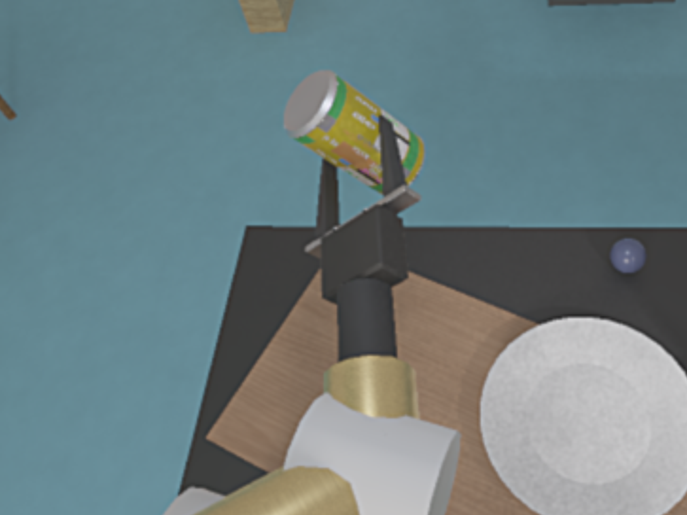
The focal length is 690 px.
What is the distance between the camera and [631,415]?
0.688 meters

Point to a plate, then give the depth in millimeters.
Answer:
[591,425], 691 millimeters

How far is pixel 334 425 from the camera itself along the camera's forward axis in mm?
438

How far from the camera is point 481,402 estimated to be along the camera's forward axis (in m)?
0.711

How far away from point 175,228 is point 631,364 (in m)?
1.351

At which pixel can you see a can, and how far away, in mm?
[347, 129], 582 mm

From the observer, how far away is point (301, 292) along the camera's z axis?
84.9 cm

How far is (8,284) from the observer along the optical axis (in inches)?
71.96

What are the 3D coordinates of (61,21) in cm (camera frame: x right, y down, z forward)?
(-92.2, -78.3, 239.6)

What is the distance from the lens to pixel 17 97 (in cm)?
221.8

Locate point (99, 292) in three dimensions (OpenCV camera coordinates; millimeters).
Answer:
(-583, 83, 1764)

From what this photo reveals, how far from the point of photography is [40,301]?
1.781m

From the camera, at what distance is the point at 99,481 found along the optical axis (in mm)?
1503
